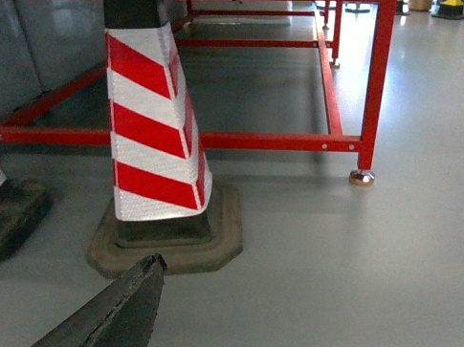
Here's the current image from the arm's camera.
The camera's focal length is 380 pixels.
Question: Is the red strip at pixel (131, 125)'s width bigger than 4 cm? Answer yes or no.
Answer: yes

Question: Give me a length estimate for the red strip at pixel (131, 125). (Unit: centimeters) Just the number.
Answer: 14.4

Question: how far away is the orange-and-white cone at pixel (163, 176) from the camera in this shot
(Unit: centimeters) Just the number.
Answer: 82.5

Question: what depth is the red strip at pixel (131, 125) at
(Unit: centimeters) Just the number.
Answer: 77.3

